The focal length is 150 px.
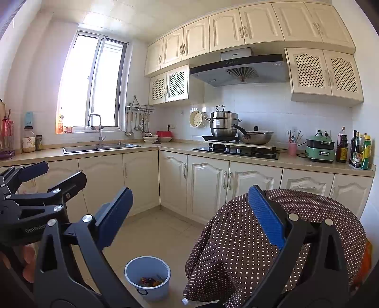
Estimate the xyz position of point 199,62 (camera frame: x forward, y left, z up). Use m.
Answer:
(1.502, -0.104, 0.967)

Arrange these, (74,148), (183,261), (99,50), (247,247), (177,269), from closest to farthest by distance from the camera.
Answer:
(247,247)
(177,269)
(183,261)
(74,148)
(99,50)

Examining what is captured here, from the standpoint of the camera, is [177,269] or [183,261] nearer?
[177,269]

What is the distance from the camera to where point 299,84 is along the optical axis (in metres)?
0.876

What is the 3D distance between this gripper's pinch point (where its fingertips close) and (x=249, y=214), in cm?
40.3

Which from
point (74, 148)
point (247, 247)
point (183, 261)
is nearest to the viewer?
point (247, 247)

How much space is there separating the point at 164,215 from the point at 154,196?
260 millimetres

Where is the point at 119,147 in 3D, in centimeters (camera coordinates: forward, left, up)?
(135.1, 71.4, -1.2)

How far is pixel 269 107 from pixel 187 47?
1.126 metres

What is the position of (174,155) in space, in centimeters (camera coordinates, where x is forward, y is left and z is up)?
(143.1, 15.6, -9.2)

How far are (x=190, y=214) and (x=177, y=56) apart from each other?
177.4 cm

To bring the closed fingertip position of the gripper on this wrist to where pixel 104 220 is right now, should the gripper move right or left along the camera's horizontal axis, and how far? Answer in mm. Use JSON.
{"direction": "left", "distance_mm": 54}

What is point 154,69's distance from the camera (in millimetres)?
1796

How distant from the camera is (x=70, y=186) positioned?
0.098 meters

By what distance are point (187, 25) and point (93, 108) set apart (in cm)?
159.0

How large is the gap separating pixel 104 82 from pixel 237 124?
175.6 cm

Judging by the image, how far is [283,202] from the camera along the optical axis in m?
0.468

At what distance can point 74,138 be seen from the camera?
4.166 ft

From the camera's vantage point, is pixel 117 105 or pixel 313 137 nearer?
pixel 313 137

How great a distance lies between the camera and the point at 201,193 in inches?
49.86

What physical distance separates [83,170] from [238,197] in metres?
1.126

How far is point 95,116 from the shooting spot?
1.395 metres

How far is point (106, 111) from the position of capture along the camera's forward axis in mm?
1695

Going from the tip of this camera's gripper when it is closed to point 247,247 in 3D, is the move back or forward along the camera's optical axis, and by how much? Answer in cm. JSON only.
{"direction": "forward", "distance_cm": 13.7}

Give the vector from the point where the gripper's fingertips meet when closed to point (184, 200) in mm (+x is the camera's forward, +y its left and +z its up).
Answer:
(1272, 64, -505)

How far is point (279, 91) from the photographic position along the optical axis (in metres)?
1.251

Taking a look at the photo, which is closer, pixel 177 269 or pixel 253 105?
pixel 177 269
